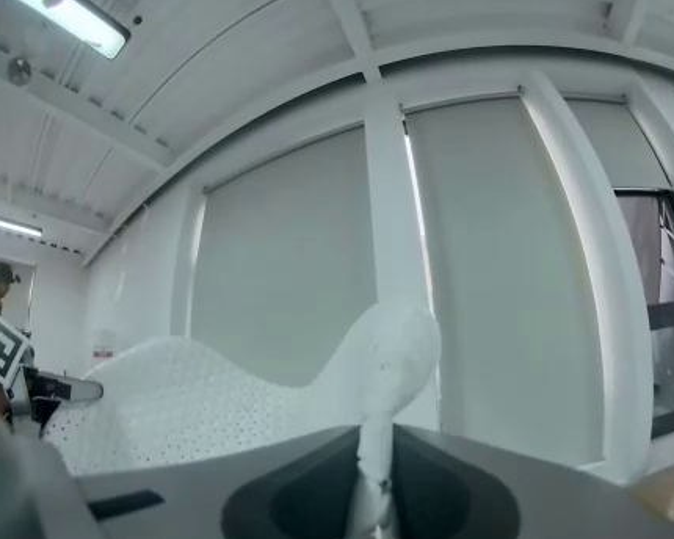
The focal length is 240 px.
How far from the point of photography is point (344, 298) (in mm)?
1201

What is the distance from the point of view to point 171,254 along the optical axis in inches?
72.41

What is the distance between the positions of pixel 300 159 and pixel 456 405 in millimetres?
1788

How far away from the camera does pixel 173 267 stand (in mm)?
1772

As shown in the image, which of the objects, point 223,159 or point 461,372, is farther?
point 223,159

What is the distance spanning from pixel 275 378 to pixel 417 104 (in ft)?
6.212

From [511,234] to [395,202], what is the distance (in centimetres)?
57.9

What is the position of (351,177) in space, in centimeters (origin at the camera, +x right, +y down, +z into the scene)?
(8.0, -55.1, 140.5)

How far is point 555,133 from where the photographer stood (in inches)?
34.34

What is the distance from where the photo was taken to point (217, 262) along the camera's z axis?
176.4 centimetres

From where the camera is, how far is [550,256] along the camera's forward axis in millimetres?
836

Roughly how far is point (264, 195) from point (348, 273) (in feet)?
3.120

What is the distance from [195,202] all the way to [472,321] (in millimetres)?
2332

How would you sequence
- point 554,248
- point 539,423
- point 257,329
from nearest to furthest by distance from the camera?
point 539,423, point 554,248, point 257,329

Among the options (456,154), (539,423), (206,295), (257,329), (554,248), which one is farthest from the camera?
(206,295)

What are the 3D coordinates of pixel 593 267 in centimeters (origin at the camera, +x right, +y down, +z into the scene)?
(112.9, -6.3, 70.5)

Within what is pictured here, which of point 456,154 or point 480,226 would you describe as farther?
point 456,154

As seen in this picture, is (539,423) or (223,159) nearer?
(539,423)

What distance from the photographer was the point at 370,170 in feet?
4.106

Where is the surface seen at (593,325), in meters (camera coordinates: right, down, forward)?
(1.115, 0.200, 0.661)

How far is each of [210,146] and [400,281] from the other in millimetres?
1909

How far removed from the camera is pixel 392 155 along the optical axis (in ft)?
3.999

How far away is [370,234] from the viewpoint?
1.239 m
